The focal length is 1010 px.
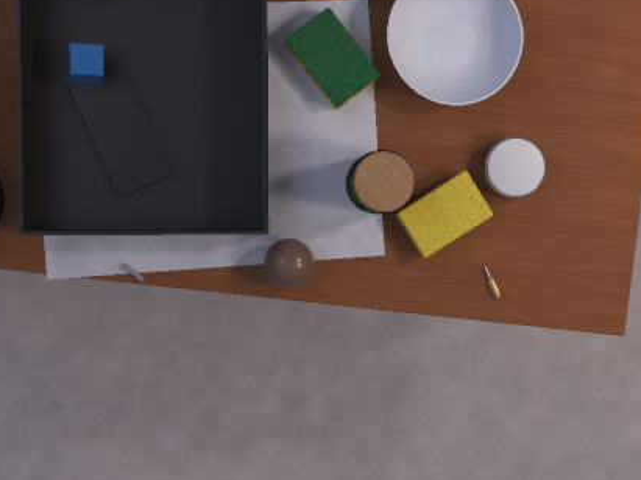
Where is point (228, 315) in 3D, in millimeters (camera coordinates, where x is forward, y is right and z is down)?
(2117, -188, 157)

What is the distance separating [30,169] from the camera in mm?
1316

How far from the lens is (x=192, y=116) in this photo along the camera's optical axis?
1352 mm

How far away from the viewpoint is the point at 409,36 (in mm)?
1347

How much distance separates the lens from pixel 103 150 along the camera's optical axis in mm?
1343

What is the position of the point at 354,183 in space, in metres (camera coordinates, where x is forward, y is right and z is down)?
(1.228, 0.042, -0.069)

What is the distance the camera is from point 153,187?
135.4cm

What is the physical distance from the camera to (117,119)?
134.2cm

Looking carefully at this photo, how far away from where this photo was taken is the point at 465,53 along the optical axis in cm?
135.7

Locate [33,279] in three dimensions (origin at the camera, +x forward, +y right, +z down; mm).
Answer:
(2105, -574, 81)

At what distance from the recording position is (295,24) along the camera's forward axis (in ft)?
4.441

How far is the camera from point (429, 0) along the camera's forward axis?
1342 mm
